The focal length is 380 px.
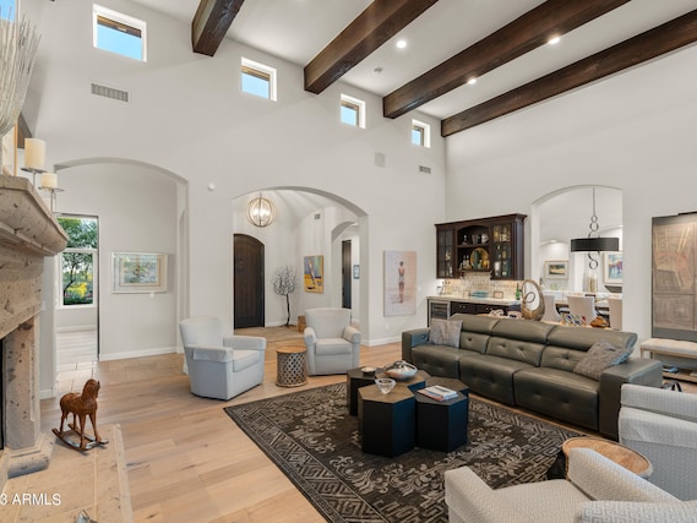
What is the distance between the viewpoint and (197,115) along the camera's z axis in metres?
5.53

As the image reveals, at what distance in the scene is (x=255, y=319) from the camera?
9.70 metres

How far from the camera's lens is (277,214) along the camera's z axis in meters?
10.0

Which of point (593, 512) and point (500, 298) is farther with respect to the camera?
point (500, 298)

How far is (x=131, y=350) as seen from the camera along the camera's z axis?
636 cm

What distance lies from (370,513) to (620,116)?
6.56m

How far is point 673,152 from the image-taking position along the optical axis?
517 cm

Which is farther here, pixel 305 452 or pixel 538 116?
pixel 538 116

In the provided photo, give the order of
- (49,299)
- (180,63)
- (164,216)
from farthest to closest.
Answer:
(164,216)
(180,63)
(49,299)

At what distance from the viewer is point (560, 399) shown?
3.45 meters

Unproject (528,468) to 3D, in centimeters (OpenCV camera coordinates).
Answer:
(132, 152, 272)

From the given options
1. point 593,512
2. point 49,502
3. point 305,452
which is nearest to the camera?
point 593,512

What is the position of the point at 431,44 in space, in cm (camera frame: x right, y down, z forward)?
(126, -325, 563)

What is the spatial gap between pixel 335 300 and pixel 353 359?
13.2 ft

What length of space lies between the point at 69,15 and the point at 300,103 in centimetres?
310

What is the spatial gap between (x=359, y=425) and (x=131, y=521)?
5.94ft

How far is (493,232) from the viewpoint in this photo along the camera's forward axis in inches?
293

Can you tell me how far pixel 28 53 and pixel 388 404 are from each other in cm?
282

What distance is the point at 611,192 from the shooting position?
328 inches

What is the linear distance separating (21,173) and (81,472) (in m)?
3.86

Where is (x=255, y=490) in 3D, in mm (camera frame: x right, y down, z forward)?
(-625, 1551, 2596)

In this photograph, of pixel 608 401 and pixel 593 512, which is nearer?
pixel 593 512

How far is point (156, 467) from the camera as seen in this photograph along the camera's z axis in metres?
2.91
